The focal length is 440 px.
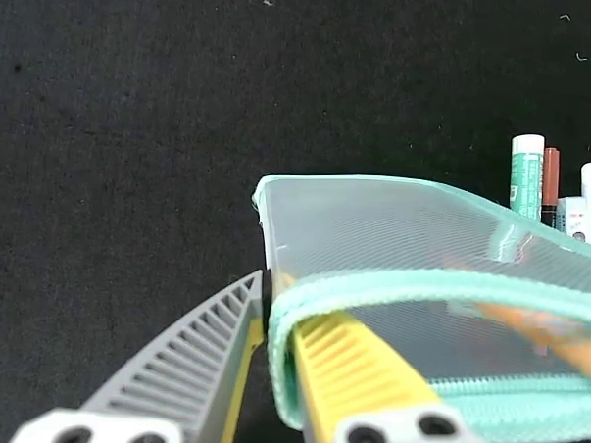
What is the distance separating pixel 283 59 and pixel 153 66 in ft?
0.281

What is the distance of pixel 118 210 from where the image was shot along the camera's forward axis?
0.934 ft

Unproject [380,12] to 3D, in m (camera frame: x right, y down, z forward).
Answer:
(0.059, -0.144, 0.305)

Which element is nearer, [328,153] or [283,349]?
[283,349]

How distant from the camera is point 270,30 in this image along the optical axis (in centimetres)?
29.7

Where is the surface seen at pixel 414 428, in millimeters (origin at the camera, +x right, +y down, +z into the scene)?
(19, 34, 74)

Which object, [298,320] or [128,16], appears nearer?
[298,320]

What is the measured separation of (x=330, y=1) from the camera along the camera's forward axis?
0.992 feet

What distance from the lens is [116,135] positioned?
0.286 meters

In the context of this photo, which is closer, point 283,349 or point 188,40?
point 283,349

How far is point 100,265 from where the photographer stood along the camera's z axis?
0.283 meters

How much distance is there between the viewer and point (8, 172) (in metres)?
0.279

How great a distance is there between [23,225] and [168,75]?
0.432 feet

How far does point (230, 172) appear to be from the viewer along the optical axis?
292 millimetres

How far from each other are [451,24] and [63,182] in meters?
0.281

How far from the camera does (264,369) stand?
29.0 centimetres

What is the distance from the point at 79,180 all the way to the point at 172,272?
8.3 centimetres
